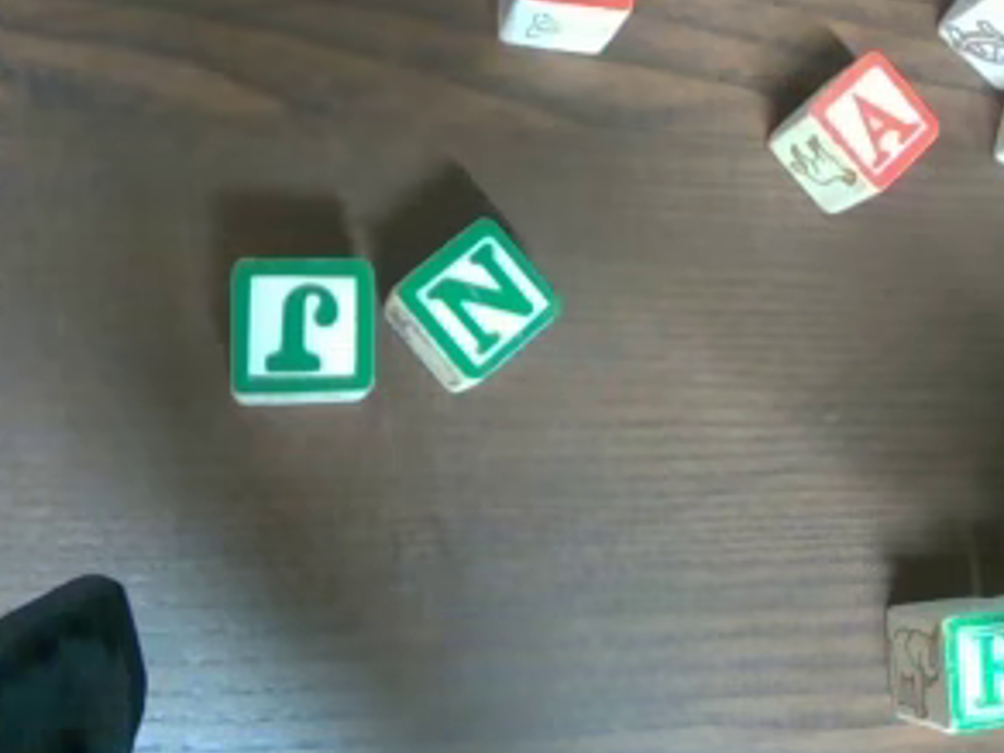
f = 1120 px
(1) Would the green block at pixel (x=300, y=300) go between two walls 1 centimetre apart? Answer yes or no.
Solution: no
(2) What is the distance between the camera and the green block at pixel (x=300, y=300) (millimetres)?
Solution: In camera coordinates, the green block at pixel (x=300, y=300) has a depth of 249 millimetres.
